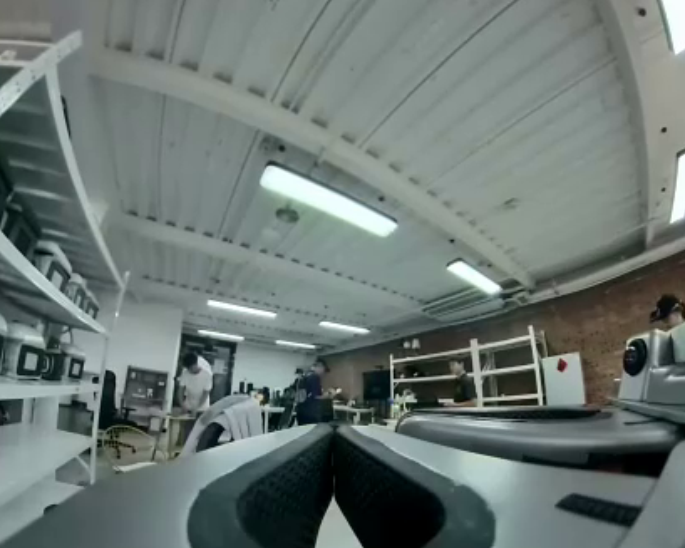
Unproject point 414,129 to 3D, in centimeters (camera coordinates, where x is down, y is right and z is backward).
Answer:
(-106.8, 53.2, -173.9)

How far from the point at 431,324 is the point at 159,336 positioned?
5.610m

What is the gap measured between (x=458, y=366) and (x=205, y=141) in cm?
355.2

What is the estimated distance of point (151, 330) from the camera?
4301 mm

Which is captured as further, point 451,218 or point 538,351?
point 538,351

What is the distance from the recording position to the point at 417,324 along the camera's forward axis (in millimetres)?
4972

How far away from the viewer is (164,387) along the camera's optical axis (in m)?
4.331

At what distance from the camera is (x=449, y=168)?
2036 mm

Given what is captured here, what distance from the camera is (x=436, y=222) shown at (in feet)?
7.829

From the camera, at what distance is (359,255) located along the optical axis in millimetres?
3355

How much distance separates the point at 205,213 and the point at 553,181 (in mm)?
3548

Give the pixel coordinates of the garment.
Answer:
(221,421)

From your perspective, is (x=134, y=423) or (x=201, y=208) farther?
(x=134, y=423)

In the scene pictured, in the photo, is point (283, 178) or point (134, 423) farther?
point (134, 423)

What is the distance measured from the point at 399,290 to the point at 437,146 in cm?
279.3

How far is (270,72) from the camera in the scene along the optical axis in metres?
1.358

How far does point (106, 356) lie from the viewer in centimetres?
151.7

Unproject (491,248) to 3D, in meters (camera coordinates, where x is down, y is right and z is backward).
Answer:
(-0.338, 1.834, -2.907)
